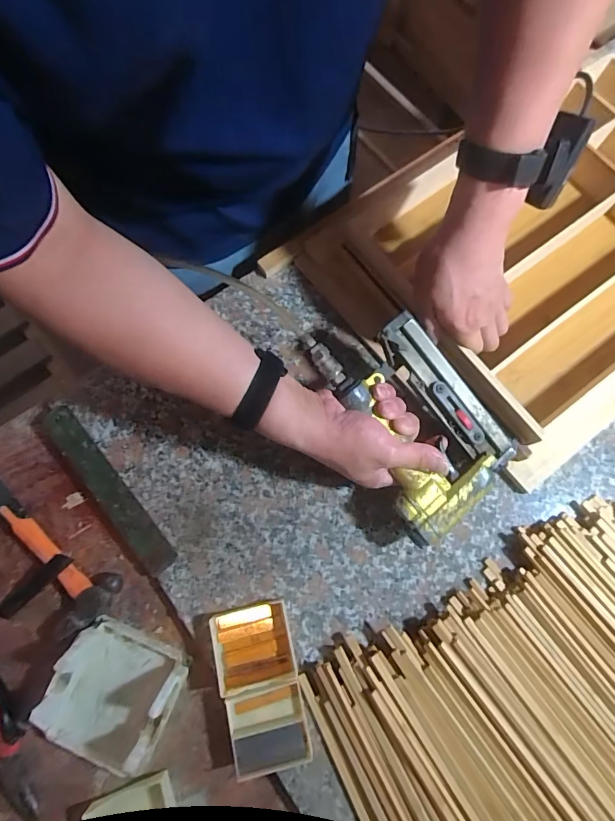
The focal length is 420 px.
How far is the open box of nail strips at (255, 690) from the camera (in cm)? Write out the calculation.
Edge pixels: (243, 606), (277, 772)
True span ≈ 16.2 cm
Span in the image = √((277 − 243)² + (772 − 606)²) = 169 px
Depth = focal length × true span / span in the image = 420 × 16.2 / 169 = 40.3 cm
